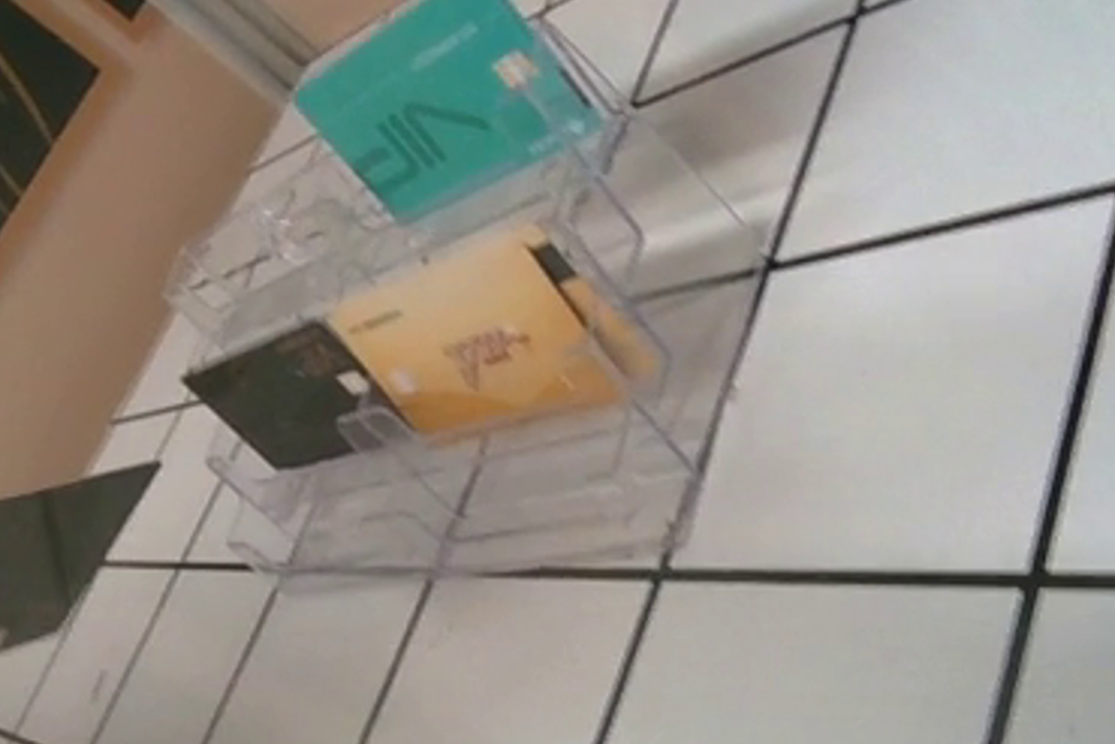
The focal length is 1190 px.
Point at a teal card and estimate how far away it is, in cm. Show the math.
Position in the image: (456, 94)
Endpoints: (389, 25), (496, 178)
Span in the image = √((496 − 389)² + (178 − 25)²) = 187 px
Real span ≈ 5.0 cm
Depth = focal length × real span / span in the image = 1190 × 5.0 / 187 = 31.8 cm
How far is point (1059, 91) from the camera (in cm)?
29.6
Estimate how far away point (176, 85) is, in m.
0.845
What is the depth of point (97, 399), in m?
0.788
